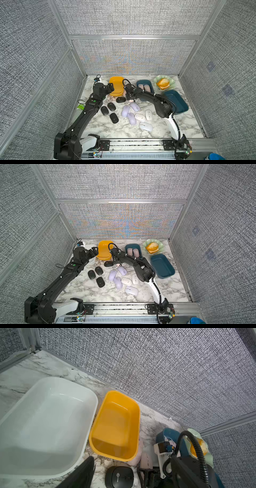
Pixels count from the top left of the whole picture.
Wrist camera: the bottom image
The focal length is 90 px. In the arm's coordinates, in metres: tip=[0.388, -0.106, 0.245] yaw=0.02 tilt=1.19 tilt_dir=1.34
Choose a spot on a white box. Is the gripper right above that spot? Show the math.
White box: at (48, 418)
Spot straight below the gripper: (87, 473)
Error right in the image ≈ -0.145 m
Error up in the image ≈ 0.123 m
Image right, in the arm's axes = (cos(yaw), sin(yaw)) = (cos(0.02), sin(0.02)) = (1.000, 0.020)
Image up, in the arm's axes = (-sin(yaw), cos(yaw)) = (-0.020, 1.000)
Move = error right × image right + error up × image up = -0.145 × (1.000, 0.020) + 0.123 × (-0.020, 1.000) = (-0.147, 0.120) m
Goal = tip + move = (0.388, -0.106) + (-0.147, 0.120) = (0.241, 0.014) m
Distance to move = √((-0.147)² + 0.120²) = 0.190 m
Lined up (within 0.02 m)? 0.190 ≥ 0.02, so no
